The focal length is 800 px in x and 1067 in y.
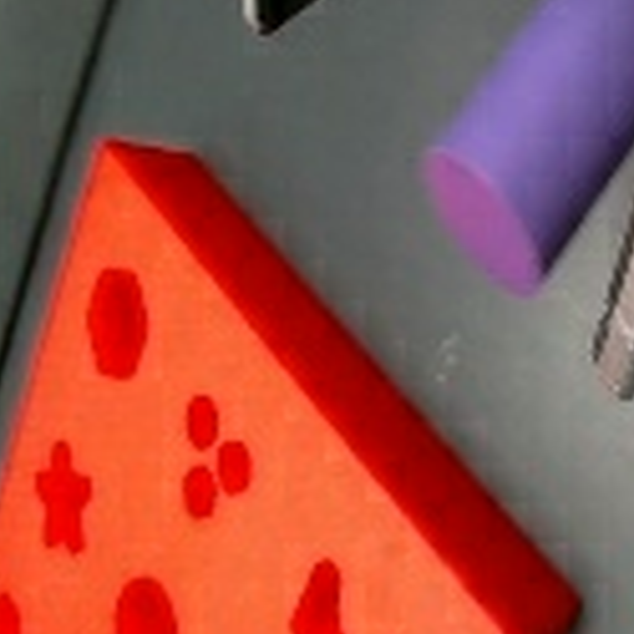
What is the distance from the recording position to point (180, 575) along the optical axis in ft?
1.032

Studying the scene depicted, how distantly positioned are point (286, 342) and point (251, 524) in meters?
0.051

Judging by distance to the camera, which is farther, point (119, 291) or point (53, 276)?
point (53, 276)

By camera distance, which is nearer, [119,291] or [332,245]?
[332,245]

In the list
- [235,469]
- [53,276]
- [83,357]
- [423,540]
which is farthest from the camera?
[53,276]

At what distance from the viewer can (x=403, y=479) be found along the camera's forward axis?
263mm

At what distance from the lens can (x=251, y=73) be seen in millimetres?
354

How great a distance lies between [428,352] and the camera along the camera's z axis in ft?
0.983

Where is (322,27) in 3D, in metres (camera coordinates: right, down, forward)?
(0.003, -0.090, 0.329)

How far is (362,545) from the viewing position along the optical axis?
0.259 meters

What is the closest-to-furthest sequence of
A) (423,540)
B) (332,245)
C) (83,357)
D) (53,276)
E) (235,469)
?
(423,540)
(235,469)
(332,245)
(83,357)
(53,276)

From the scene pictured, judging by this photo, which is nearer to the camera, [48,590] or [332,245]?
[332,245]

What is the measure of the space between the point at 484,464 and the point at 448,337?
0.037m

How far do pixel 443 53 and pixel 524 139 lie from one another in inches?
5.78

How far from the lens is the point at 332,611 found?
292mm

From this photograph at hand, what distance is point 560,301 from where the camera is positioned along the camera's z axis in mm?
266

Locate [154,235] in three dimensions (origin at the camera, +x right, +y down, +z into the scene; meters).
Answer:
(-0.063, -0.024, 0.320)

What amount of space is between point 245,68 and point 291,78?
1.07 inches

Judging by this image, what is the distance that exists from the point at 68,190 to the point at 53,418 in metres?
0.114

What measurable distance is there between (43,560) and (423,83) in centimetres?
23.4

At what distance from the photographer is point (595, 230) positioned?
0.845 ft

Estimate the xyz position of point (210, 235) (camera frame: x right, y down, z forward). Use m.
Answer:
(-0.042, -0.024, 0.323)

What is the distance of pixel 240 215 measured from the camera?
0.354m
